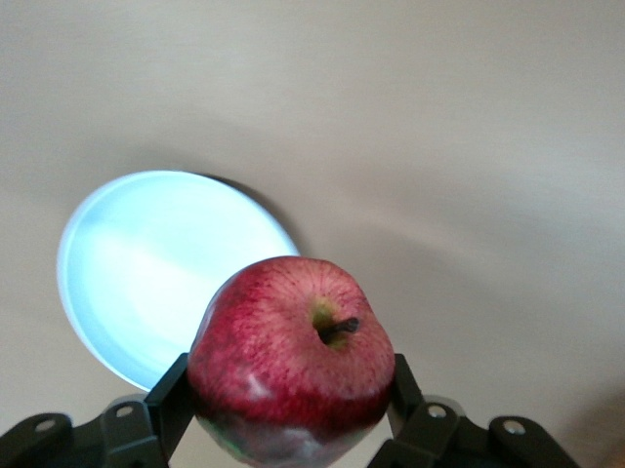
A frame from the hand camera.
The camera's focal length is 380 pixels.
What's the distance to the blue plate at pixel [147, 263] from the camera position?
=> About 31.7 centimetres.
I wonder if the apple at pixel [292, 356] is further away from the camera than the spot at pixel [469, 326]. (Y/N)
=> N.
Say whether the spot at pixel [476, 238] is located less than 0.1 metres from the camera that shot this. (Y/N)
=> N.
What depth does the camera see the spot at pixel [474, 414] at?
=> About 34.0 centimetres.
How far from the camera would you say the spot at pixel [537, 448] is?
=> About 9.2 centimetres.
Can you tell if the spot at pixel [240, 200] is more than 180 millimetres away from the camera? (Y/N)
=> Y.
